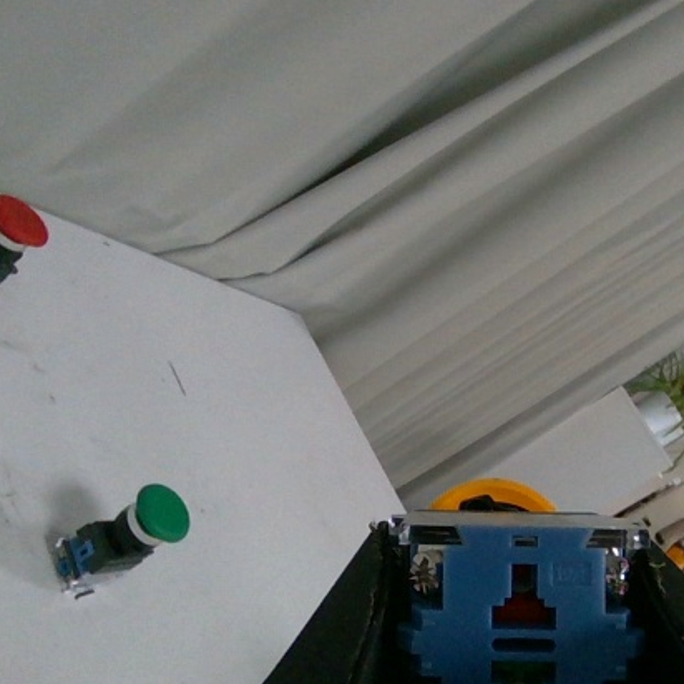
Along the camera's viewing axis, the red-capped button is 16.3 inches out.
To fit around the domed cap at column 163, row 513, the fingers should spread 1.5 inches.
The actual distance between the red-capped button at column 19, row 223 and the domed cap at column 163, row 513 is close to 8.2 inches.
